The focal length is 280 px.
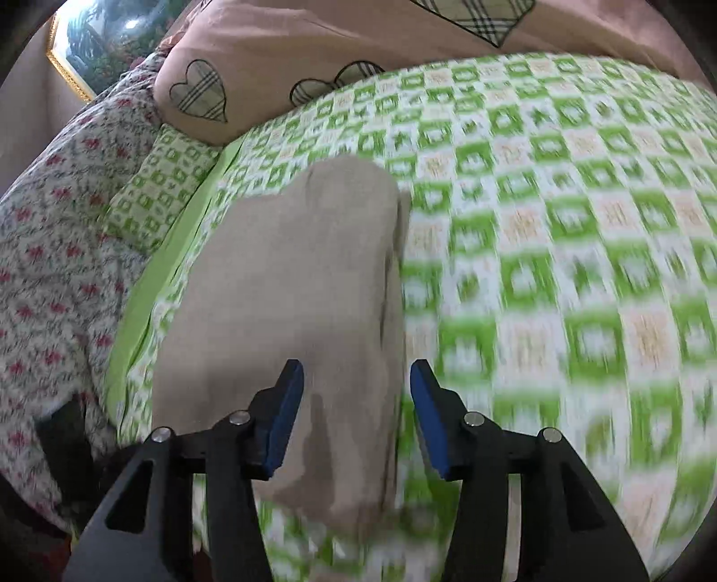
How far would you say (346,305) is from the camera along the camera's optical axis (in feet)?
0.500

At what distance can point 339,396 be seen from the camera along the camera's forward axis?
131mm

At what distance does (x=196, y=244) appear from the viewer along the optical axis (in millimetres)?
423

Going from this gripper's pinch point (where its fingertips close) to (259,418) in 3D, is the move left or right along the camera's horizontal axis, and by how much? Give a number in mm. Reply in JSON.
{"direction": "left", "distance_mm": 32}

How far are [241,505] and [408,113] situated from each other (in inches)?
15.09

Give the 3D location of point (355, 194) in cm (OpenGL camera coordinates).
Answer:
(-0.1, 7.6, -19.8)

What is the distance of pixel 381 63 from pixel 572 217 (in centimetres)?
39.7

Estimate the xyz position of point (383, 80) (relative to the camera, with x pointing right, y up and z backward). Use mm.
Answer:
(42, 345, -338)

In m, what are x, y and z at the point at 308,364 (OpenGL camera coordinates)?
(-0.026, -0.036, -0.143)

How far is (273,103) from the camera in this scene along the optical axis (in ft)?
1.475

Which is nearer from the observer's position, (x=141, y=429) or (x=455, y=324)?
(x=455, y=324)

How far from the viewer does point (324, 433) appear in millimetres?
125

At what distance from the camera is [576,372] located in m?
0.105

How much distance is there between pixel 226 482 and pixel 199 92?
726mm

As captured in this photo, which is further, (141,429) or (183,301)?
(141,429)

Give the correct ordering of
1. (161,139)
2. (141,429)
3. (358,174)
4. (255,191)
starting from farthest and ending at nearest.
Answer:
(161,139) → (255,191) → (141,429) → (358,174)

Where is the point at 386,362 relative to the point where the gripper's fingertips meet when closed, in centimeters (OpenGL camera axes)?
(1.4, 0.2, -0.9)

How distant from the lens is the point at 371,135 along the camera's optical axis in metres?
0.302

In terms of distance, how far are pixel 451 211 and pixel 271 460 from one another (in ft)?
0.721

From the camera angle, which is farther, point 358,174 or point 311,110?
point 311,110

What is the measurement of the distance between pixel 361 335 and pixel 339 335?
0.039 feet

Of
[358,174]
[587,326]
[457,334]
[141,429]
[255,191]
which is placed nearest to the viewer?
[587,326]

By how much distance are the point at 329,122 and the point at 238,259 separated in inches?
11.53

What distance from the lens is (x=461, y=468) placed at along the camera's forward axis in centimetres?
6.1

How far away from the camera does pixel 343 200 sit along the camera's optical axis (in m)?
0.199

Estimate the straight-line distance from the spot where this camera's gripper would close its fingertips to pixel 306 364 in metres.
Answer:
0.032

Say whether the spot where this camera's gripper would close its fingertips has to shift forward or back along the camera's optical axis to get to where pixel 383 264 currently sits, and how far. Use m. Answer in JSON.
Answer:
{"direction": "forward", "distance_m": 0.035}
